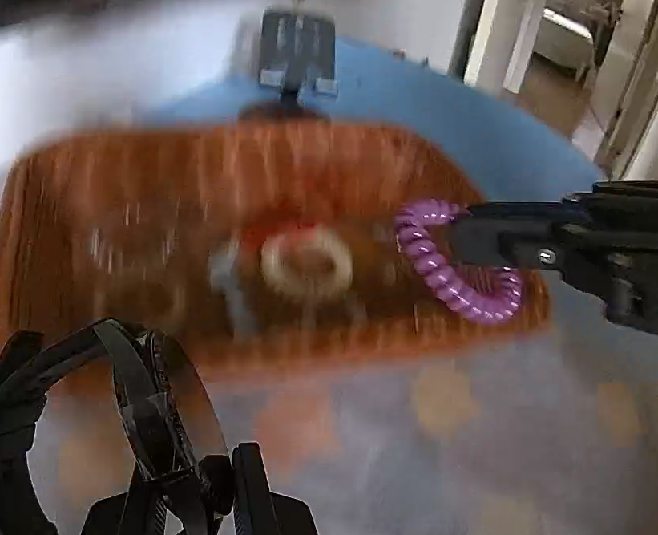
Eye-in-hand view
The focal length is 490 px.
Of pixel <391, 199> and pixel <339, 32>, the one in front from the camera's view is pixel <391, 199>.
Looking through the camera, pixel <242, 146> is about thirteen inches away.
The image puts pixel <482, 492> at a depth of ten inches.
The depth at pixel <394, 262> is thirteen inches.
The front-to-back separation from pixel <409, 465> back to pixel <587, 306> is six inches.
